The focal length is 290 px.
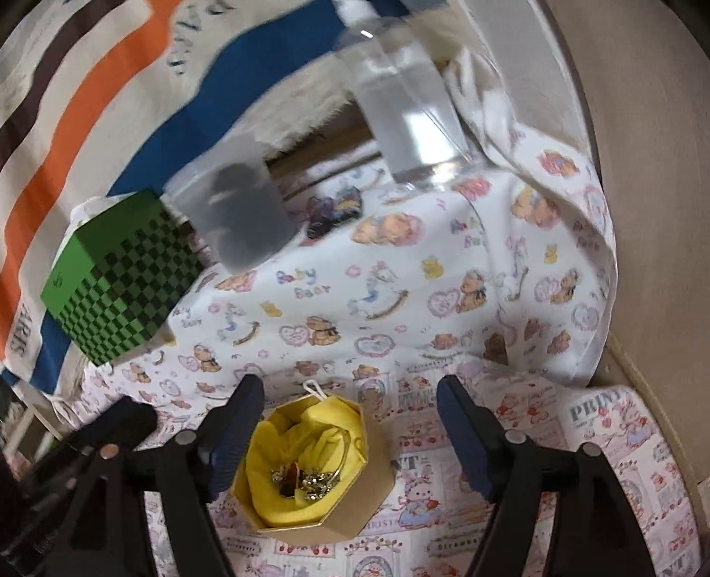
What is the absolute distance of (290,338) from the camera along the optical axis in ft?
0.83

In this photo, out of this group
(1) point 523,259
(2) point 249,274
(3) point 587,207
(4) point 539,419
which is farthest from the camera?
(2) point 249,274

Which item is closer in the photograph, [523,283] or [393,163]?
[523,283]

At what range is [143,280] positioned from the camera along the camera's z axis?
0.770ft

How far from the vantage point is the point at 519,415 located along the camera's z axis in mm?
179

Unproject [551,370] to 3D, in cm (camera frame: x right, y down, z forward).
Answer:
(22.2, 8.9, 26.1)

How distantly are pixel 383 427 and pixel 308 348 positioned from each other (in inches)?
3.86

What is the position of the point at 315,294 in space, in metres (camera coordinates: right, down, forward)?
(-0.030, 0.004, 0.218)

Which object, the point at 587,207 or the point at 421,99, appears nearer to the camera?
the point at 587,207

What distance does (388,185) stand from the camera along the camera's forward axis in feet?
0.82

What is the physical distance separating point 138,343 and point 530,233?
373 millimetres

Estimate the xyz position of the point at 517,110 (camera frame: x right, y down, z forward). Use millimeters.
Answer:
(150, -167, 199)

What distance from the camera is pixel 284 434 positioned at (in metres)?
0.23

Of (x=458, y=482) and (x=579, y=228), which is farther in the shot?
(x=579, y=228)

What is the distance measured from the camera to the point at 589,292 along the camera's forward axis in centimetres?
20.8

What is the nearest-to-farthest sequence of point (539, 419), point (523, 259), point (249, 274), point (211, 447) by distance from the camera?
point (211, 447)
point (539, 419)
point (523, 259)
point (249, 274)

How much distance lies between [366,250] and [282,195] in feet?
0.49

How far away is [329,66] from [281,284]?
0.19m

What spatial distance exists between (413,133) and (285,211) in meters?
0.13

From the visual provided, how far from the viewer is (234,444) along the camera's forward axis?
0.252 feet

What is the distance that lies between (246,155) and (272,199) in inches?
1.78

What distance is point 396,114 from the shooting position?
20.1 centimetres

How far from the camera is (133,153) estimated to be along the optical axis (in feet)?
0.77
